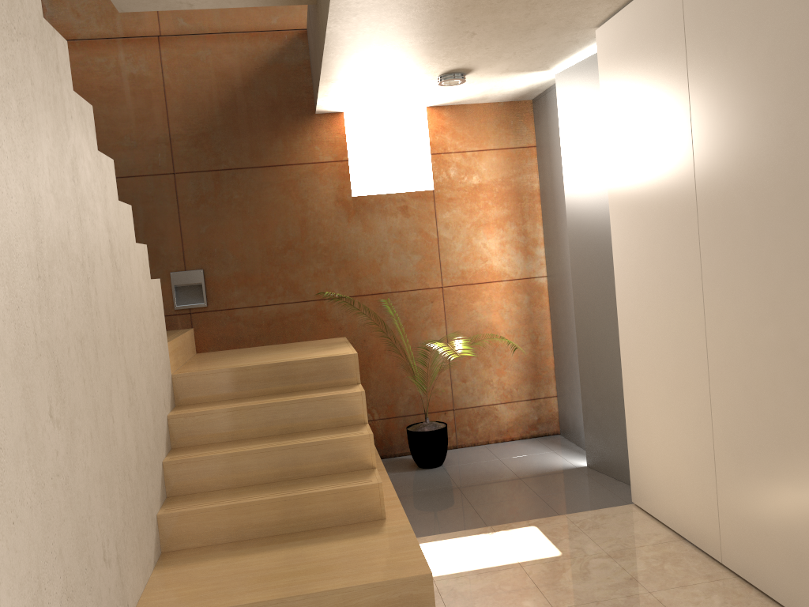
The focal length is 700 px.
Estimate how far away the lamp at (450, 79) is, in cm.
428.8
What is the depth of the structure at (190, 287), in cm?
491.1
